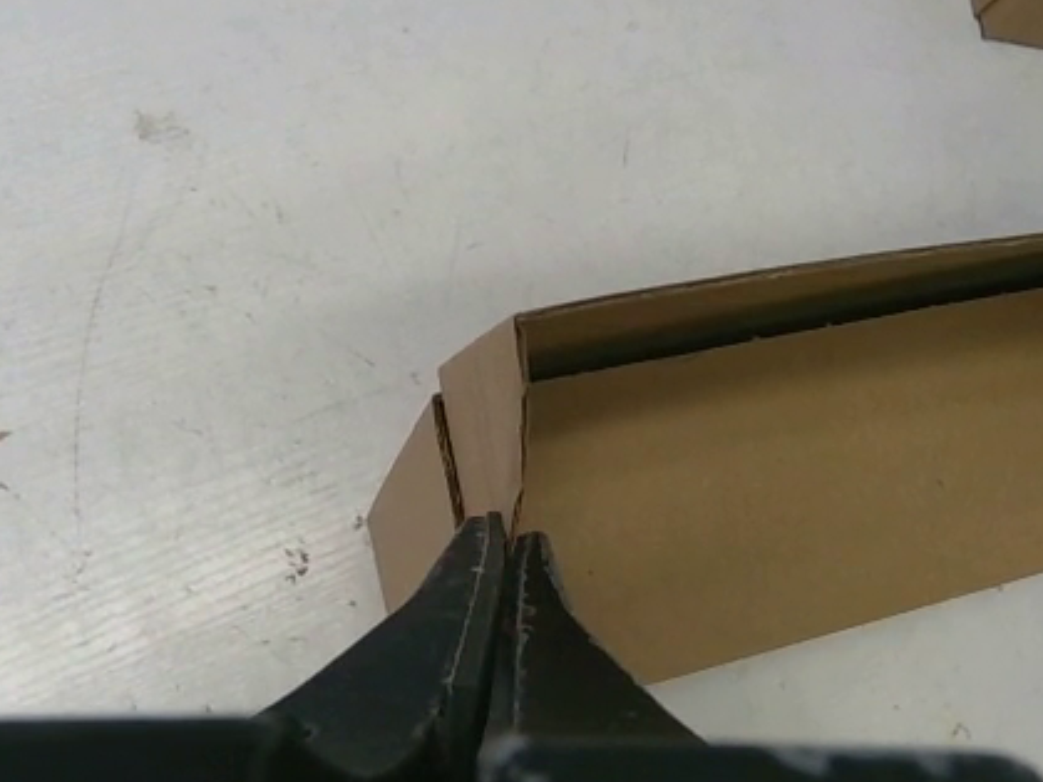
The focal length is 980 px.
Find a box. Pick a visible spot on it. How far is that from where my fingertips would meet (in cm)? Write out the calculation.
Where the fingertips would meet: at (505, 550), depth ≈ 14.9 cm
Box: at (778, 458), depth ≈ 20.0 cm
Forward = object depth − fingertip depth = 20.0 − 14.9 = 5.1 cm
Right of the fingertips ≈ 5.4 cm
Down from the fingertips ≈ -1.3 cm
Distance = √(forward² + right² + down²) = √(5.1² + 5.4² + (-1.3)²) = 7.5 cm
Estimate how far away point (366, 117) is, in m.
0.386
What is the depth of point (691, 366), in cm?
20.4
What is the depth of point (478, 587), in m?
0.114
